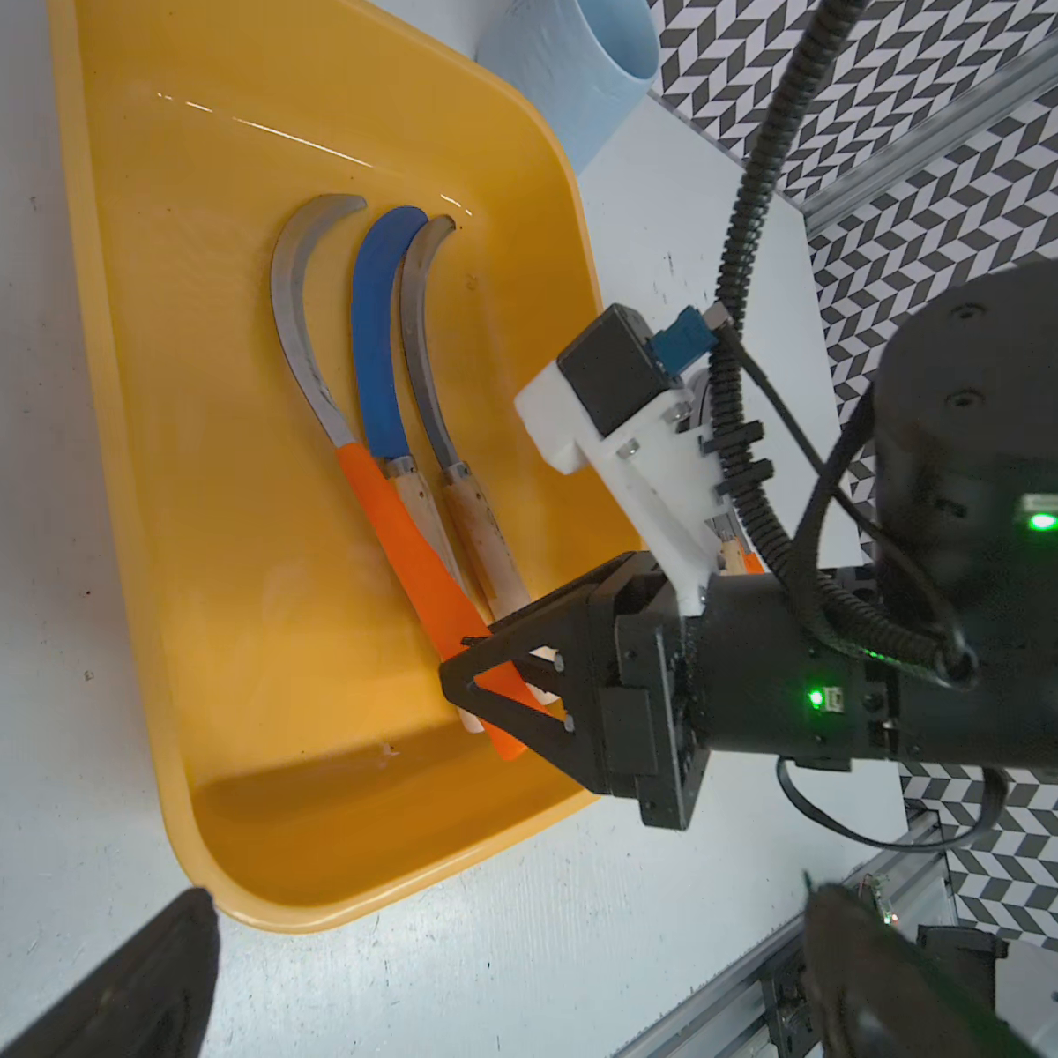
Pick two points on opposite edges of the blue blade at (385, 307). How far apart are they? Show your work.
Actual size ≈ 13.7 cm
Edges: (374, 455), (393, 209)
Apparent size = √((393 − 374)² + (455 − 209)²) = 247 px
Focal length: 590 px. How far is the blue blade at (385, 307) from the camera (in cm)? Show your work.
Depth = focal length × actual size ÷ apparent size = 590 × 13.7 ÷ 247 = 32.7 cm
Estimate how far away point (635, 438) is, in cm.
19.5
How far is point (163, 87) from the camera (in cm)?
26.4
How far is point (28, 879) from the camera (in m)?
0.206
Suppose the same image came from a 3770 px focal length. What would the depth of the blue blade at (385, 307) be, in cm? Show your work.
Depth = focal length × actual size ÷ apparent size = 3770 × 13.7 ÷ 247 = 209.1 cm
